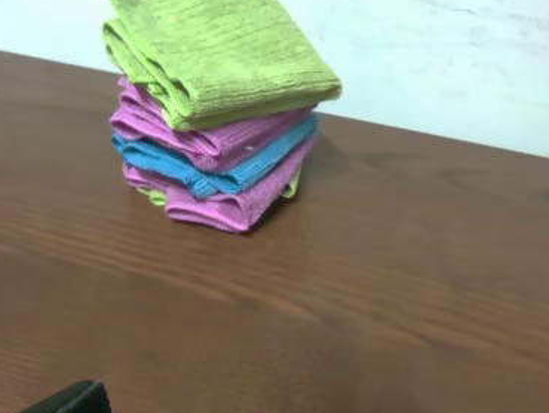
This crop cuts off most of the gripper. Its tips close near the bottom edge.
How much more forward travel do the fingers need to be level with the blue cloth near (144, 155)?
about 290 mm

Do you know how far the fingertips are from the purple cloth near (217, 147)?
about 273 mm

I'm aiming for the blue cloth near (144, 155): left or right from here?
left

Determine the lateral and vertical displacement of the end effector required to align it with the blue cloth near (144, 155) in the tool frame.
142 mm left, 34 mm down

